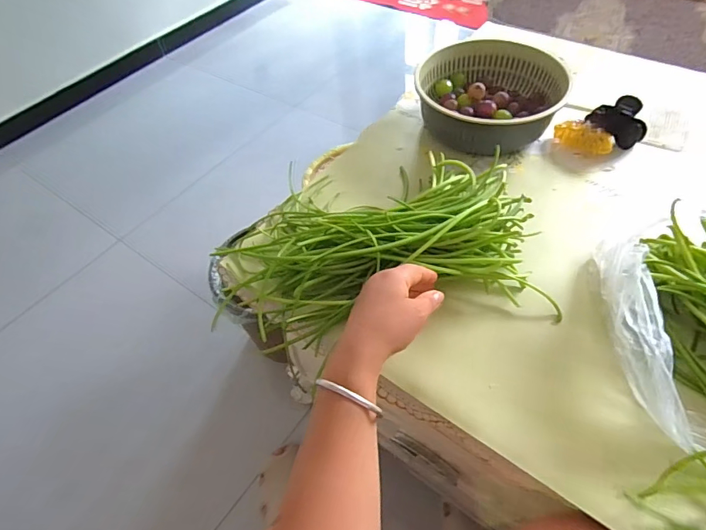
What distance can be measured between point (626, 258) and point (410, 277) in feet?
0.735

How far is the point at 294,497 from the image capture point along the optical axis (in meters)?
0.325

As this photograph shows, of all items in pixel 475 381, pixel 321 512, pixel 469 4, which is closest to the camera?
pixel 321 512

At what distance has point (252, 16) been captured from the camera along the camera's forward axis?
2478 mm

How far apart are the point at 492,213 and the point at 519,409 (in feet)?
0.692

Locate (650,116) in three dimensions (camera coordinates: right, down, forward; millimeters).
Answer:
(466, -233, 676)

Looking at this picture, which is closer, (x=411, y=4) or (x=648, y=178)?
(x=648, y=178)

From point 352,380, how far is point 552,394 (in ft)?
0.703

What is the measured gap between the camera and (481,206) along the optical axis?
50.0 cm

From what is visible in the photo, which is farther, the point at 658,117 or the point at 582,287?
the point at 658,117

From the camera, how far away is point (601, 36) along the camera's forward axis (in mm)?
1156

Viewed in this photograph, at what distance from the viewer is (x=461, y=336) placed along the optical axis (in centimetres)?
47.6

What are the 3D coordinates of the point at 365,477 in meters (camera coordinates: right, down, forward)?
(0.010, 0.169, 0.344)

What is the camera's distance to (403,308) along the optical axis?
1.259 feet

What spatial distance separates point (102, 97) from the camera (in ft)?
6.010

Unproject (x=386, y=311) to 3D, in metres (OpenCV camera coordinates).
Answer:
(0.029, 0.040, 0.379)

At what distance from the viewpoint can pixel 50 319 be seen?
42.95 inches

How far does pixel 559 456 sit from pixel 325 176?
0.462 meters

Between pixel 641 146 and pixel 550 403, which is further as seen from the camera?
pixel 641 146

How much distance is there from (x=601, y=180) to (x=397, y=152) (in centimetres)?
30.2

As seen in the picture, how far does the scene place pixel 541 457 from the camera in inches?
15.59

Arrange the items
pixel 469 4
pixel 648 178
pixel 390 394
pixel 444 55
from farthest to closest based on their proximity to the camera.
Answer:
pixel 469 4 → pixel 444 55 → pixel 648 178 → pixel 390 394

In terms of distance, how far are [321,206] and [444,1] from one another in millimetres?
2097
